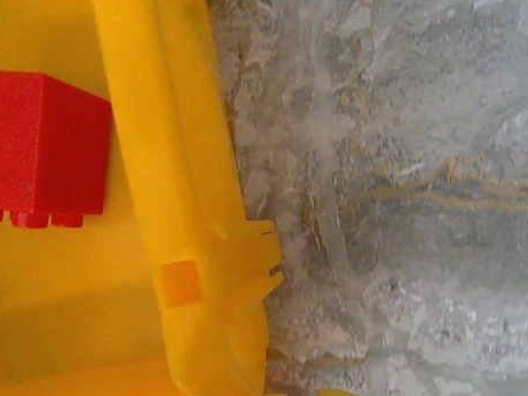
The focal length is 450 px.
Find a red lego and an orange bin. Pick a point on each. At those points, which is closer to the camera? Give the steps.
Red lego: pixel (26, 136), depth: about 12.3 cm
Orange bin: pixel (80, 342), depth: about 15.8 cm
Comparison: 12.3 < 15.8
Answer: red lego
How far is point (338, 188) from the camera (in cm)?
14.6
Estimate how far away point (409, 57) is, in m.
0.140
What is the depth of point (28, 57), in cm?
15.4
